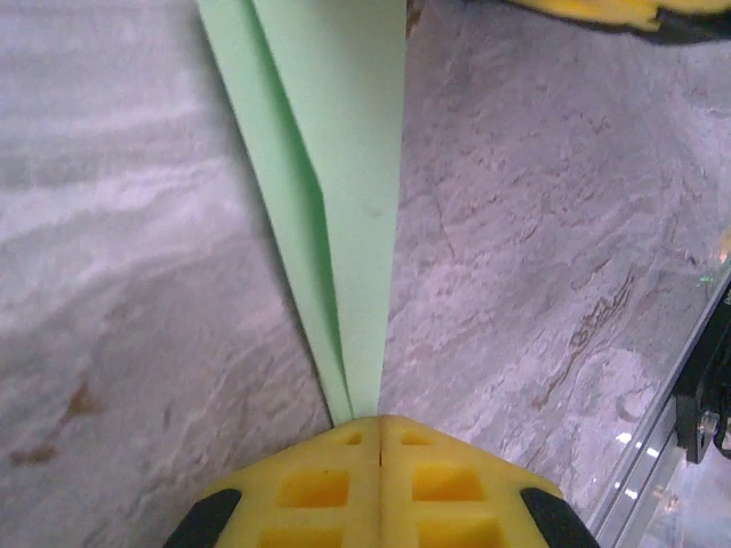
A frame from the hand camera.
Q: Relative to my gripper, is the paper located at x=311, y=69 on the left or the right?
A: Left
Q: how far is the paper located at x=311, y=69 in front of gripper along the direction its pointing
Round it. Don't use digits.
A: One centimetre
